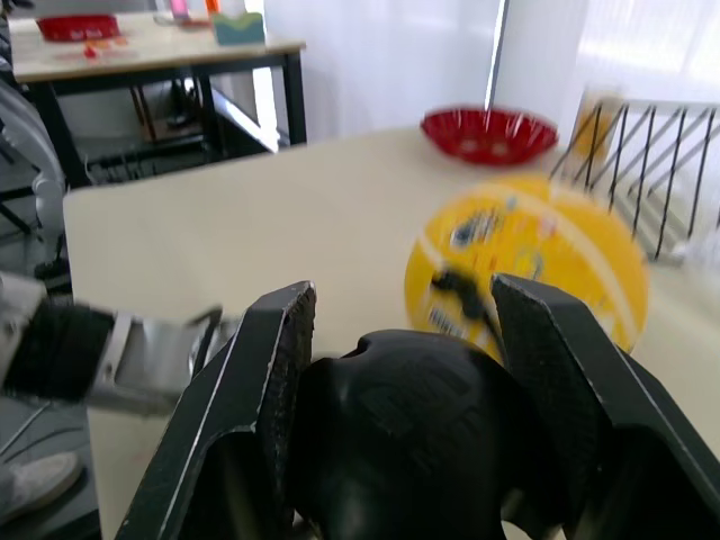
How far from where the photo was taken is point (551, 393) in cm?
7.0

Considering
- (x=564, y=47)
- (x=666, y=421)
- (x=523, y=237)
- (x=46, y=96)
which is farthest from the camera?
(x=46, y=96)

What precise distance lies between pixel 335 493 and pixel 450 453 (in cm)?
1.7

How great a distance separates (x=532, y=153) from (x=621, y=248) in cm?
50.9

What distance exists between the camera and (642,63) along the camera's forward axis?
0.745 metres

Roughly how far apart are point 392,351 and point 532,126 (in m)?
0.874

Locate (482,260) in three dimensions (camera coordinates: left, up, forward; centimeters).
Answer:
(-7.6, 0.5, 27.2)

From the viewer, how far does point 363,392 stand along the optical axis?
0.232ft

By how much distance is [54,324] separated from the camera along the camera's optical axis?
10.03 inches

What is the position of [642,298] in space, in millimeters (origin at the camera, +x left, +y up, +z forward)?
(-179, -19, 276)

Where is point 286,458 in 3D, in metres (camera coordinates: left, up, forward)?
(0.011, -0.029, 0.068)

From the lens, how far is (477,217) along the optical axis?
29.1 centimetres

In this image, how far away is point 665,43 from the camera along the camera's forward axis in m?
0.710

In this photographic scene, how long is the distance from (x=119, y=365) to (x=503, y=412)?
0.857 ft

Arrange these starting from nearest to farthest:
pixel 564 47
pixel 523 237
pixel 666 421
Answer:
1. pixel 666 421
2. pixel 523 237
3. pixel 564 47

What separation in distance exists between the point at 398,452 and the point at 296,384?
24mm

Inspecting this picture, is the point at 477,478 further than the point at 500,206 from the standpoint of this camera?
No

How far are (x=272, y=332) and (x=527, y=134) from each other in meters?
0.876

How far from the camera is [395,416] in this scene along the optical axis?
6.7cm

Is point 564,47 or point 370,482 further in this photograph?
point 564,47

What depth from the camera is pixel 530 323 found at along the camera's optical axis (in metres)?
0.078

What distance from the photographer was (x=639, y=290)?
0.273 metres

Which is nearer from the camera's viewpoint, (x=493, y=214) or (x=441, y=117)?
(x=493, y=214)
